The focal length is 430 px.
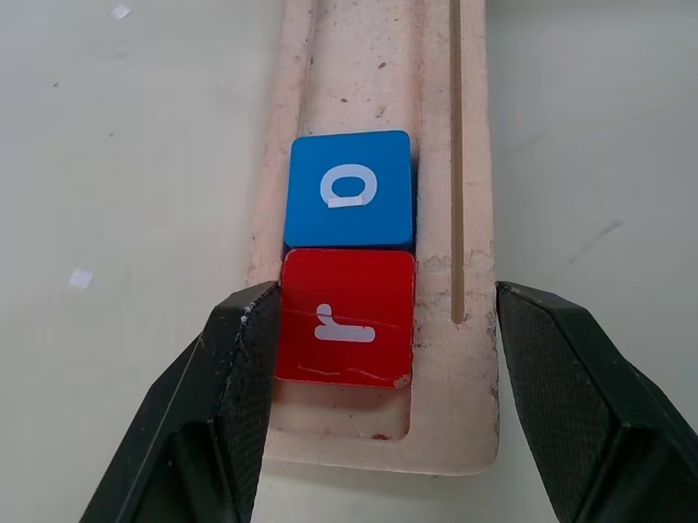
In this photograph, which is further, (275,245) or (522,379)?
(275,245)

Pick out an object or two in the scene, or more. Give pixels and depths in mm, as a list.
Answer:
- wooden tray [470,163]: 108 mm

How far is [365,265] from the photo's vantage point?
104mm

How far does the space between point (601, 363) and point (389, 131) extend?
76mm

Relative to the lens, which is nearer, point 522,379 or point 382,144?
point 522,379

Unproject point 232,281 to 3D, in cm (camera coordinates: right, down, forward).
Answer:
(-3.5, 0.5, 13.1)

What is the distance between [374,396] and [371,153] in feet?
0.207

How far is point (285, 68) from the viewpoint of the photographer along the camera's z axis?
131 mm

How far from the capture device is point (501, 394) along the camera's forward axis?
0.371 ft

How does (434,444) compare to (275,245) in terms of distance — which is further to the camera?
(275,245)

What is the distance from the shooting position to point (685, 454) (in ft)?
0.181

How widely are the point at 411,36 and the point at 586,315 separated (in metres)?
0.095

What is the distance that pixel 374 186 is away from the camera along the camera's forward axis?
0.368 feet

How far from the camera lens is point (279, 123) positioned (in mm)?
125

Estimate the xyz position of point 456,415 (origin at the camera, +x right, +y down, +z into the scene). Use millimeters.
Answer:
(24, 33, 93)

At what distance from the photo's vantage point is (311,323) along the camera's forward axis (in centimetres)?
9.8

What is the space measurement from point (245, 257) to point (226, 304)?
0.158ft

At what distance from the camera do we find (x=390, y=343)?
96 millimetres
